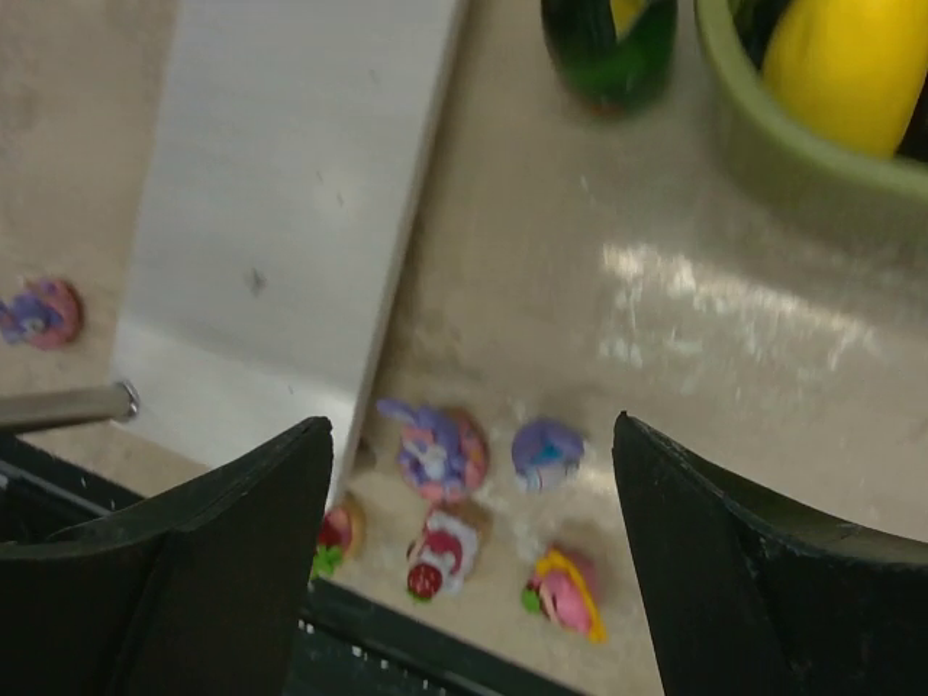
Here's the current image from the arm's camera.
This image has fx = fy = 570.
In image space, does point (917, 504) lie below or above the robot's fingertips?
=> below
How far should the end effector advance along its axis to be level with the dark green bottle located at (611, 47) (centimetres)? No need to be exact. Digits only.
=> 20
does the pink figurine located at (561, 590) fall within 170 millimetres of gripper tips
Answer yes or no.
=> no
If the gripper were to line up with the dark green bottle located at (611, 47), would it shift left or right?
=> right
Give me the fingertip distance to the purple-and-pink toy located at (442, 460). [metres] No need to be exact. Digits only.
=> 0.22
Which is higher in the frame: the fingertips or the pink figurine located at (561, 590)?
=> the fingertips
